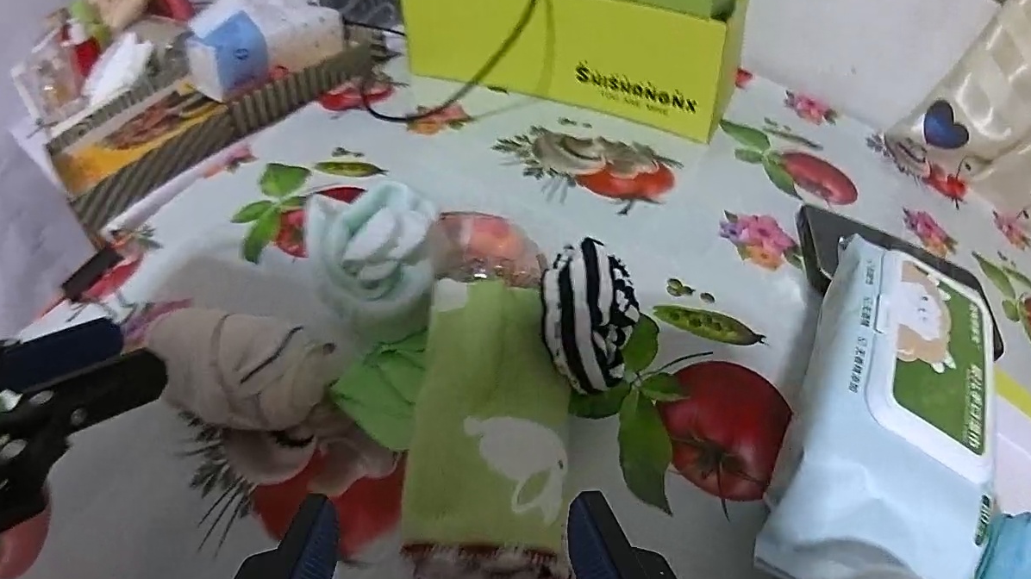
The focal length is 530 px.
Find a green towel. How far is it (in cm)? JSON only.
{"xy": [486, 457], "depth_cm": 16.4}
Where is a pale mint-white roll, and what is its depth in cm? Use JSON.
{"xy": [366, 246], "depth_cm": 19.4}
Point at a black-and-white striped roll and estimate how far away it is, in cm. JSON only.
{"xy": [591, 313], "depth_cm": 16.8}
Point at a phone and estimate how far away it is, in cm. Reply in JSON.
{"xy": [821, 231], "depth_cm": 24.8}
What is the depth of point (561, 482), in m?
0.170
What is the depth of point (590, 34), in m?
0.313
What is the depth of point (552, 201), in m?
0.293
